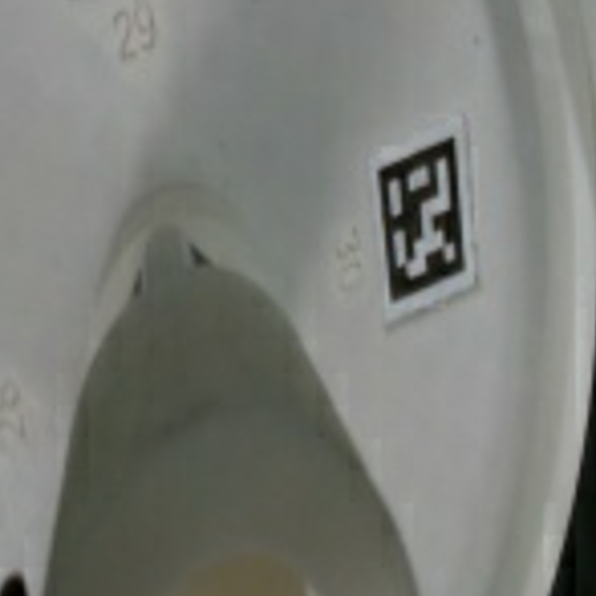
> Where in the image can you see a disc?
(285, 139)
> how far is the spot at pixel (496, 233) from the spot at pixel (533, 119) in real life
1.8cm
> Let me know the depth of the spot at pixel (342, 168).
16.2cm
